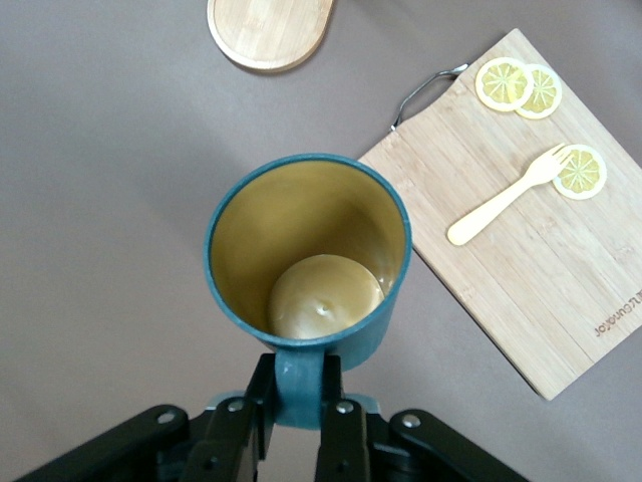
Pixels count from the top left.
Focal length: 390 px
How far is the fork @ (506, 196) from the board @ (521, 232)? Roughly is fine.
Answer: 4 cm
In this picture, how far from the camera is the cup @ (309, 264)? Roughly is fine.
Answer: 21 cm
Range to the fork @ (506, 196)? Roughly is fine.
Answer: 42 cm
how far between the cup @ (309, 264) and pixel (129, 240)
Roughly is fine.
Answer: 32 cm
